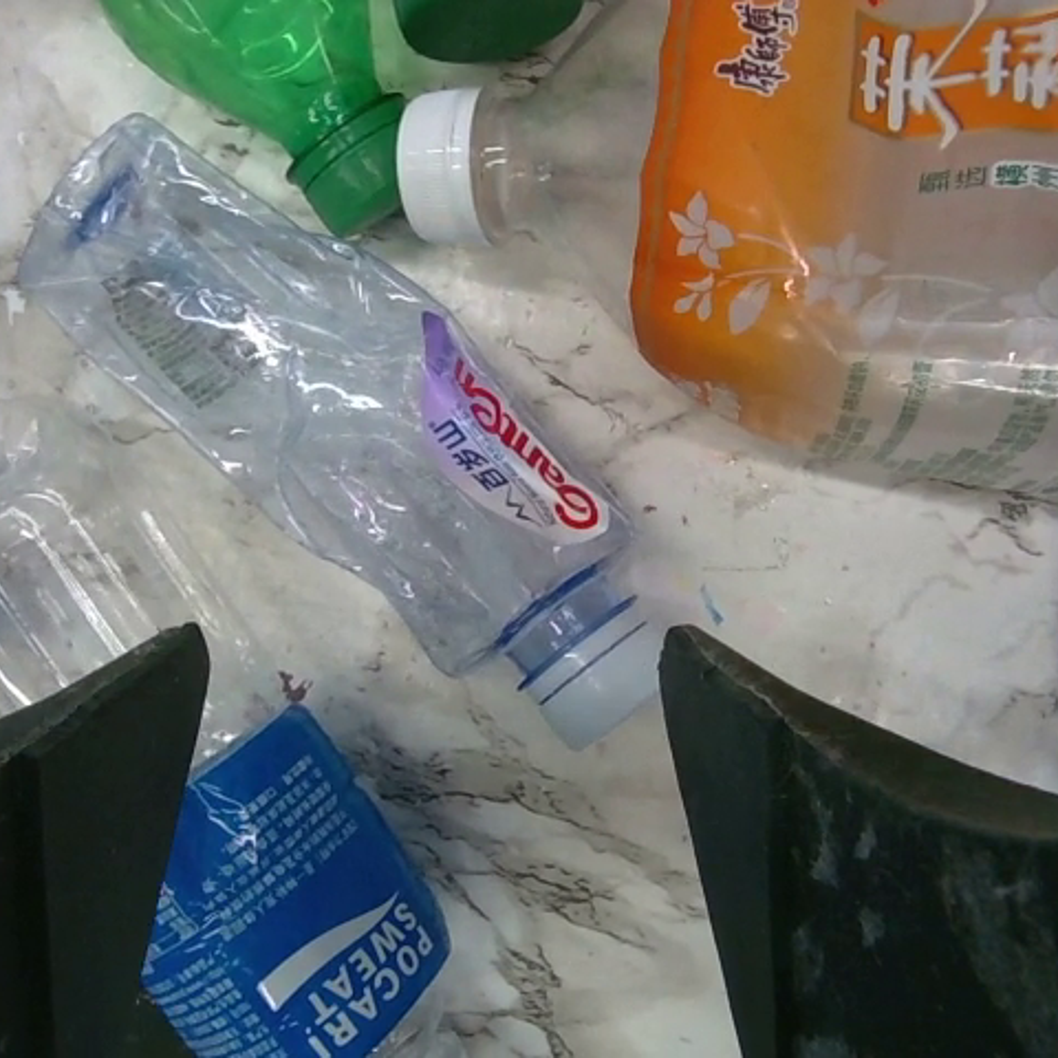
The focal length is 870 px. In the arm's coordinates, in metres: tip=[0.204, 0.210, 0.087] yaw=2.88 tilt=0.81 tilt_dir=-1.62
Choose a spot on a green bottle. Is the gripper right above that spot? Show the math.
Green bottle: pixel (283, 65)
Spot straight below the gripper: (472, 614)
Error right in the image: about -0.040 m
Error up in the image: about 0.118 m
Image right, in the arm's axes = (cos(yaw), sin(yaw)) = (cos(2.88), sin(2.88)) = (-0.966, 0.259)
Image up, in the arm's axes = (-sin(yaw), cos(yaw)) = (-0.259, -0.966)
Move = error right * image right + error up * image up = -0.040 * (-0.966, 0.259) + 0.118 * (-0.259, -0.966) = (0.008, -0.124) m
Goal = tip + move = (0.204, 0.210) + (0.008, -0.124) = (0.212, 0.086) m
Length of the move = sqrt(0.008^2 + (-0.124)^2) = 0.124 m
Lined up (within 0.02 m)? 0.124 >= 0.02, so no
